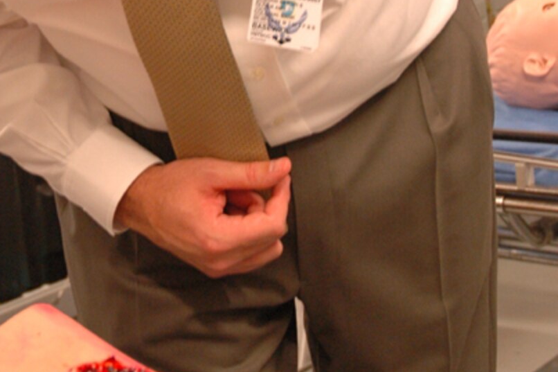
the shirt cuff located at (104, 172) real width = 0.07 m
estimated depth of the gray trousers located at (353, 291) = 1.61 m
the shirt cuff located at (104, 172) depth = 1.59 m
